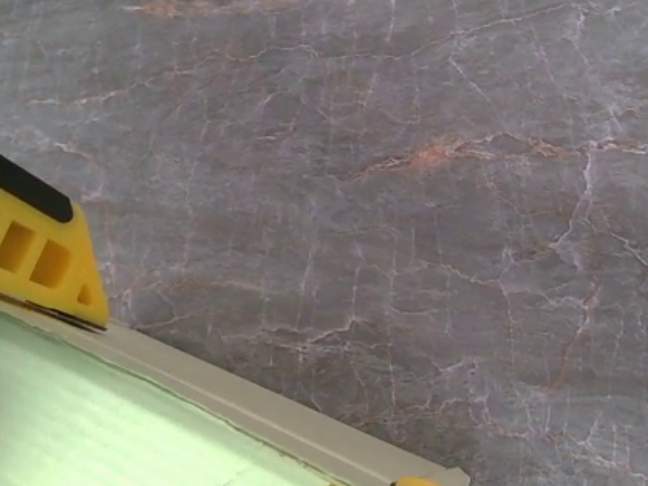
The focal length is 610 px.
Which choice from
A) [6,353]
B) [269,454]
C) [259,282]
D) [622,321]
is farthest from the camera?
[259,282]

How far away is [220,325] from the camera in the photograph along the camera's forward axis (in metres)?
0.25

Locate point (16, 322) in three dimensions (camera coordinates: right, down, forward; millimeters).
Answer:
(-66, 17, 136)

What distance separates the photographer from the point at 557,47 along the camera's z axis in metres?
0.24

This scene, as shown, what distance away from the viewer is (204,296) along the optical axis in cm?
25.7

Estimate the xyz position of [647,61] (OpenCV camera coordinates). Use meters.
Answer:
(0.125, -0.071, 0.226)

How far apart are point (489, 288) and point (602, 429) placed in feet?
0.20

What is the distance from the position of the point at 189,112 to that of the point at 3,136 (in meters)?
0.11

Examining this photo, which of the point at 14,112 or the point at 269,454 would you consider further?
the point at 14,112

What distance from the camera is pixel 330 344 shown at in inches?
9.14

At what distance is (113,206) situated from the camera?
11.35 inches

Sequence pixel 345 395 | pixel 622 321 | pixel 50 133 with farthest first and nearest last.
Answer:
pixel 50 133, pixel 345 395, pixel 622 321

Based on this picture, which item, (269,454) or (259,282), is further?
(259,282)

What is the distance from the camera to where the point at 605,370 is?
7.73 inches

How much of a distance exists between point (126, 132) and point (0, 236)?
0.555ft

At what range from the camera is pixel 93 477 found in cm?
12.5

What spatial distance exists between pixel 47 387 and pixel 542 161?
0.598ft

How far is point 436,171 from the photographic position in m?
0.24

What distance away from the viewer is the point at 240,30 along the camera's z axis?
0.30 metres

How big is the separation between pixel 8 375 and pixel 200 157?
0.526ft

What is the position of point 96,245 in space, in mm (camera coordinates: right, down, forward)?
(-102, 2, 284)

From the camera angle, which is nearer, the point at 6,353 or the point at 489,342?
the point at 6,353

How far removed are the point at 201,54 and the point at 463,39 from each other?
124mm
